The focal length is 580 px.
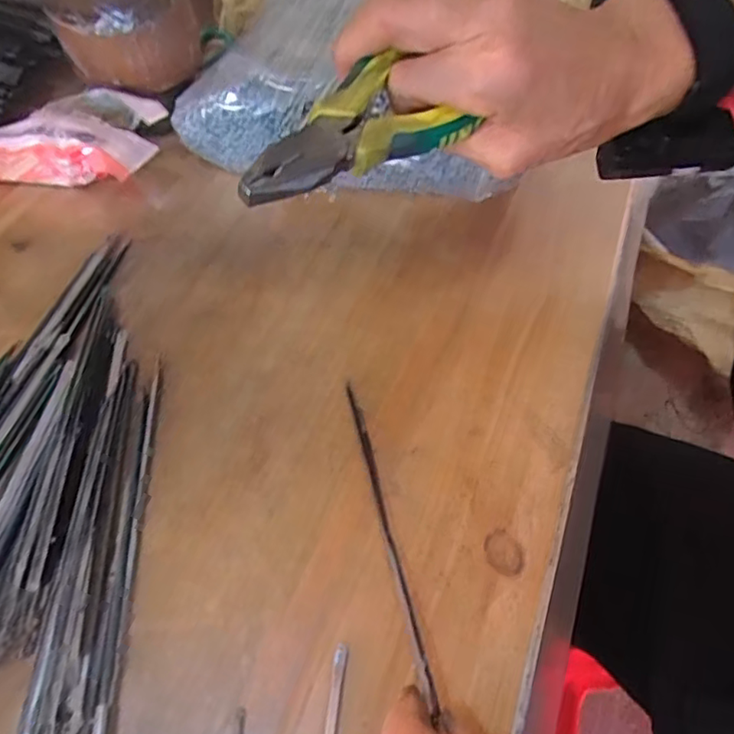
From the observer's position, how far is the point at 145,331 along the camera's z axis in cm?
33.7

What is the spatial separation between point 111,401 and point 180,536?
0.083 metres

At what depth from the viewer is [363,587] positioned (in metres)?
0.257

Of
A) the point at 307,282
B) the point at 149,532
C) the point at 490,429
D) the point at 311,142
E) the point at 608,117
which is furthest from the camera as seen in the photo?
the point at 307,282

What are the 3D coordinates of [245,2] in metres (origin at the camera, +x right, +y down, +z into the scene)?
(-0.101, -0.311, 0.501)

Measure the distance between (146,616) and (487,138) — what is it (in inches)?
9.94

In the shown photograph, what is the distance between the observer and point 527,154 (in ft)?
0.819

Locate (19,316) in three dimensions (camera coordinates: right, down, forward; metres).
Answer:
(-0.193, -0.029, 0.347)

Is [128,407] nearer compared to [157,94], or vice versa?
[128,407]

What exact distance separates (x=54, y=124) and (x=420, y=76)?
10.13 inches

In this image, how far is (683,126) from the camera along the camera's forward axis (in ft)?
0.902

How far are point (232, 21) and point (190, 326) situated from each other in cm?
33.0

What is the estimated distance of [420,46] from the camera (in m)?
0.234

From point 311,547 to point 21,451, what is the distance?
0.468 ft

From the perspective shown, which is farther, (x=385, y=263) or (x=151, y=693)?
(x=385, y=263)

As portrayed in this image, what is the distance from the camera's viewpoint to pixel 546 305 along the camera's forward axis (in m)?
0.358

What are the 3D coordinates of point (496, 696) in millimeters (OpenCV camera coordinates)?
(54, 136, 236)

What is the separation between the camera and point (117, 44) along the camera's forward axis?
0.370 m

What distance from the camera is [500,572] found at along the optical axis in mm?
265

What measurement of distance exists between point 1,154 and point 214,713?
1.178 ft

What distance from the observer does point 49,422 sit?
296 millimetres

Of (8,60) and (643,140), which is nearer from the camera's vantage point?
(643,140)

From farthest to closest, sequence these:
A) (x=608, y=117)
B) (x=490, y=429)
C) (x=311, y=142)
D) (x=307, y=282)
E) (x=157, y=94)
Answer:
(x=157, y=94)
(x=307, y=282)
(x=490, y=429)
(x=608, y=117)
(x=311, y=142)
